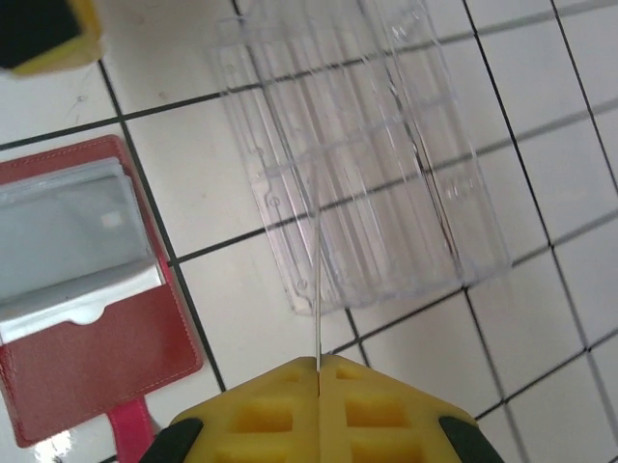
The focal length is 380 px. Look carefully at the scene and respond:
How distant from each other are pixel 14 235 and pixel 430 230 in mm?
281

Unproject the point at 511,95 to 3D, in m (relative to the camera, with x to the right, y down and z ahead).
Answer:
(0.181, -0.126, 0.338)

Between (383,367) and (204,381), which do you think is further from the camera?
(383,367)

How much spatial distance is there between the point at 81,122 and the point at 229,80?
10.0cm

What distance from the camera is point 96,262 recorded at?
22.9cm

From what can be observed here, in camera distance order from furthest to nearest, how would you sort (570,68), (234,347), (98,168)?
(570,68), (234,347), (98,168)

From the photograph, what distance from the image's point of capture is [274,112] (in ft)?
0.903

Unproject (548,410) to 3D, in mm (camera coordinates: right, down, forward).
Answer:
(206, 150, 323)

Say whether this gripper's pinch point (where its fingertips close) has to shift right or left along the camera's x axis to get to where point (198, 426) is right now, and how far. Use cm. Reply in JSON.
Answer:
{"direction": "left", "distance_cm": 2.0}

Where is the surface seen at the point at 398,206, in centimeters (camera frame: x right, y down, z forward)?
(7.0, -2.2, 29.7)

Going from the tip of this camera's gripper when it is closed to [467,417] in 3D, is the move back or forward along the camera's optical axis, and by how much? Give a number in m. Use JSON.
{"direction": "back", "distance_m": 0.031}

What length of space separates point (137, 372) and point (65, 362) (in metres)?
0.041

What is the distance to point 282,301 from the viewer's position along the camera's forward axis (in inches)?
10.49

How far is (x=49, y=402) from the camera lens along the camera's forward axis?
0.719 feet

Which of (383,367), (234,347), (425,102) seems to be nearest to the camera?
(234,347)

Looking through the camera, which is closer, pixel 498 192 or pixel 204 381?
pixel 204 381

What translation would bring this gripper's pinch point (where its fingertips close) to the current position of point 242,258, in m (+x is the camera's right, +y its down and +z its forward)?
(-0.047, -0.019, 0.168)

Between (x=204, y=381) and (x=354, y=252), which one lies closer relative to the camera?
(x=204, y=381)

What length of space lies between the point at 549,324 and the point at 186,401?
0.303 metres

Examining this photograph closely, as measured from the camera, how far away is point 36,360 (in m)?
0.218

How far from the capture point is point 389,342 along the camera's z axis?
0.286 m

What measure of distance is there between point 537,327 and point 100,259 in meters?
0.343

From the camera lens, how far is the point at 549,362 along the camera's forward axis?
0.327m

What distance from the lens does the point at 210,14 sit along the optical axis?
0.268m

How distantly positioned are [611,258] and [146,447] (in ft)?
1.374

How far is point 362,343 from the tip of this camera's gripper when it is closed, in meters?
0.196

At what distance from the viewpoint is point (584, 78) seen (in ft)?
1.195
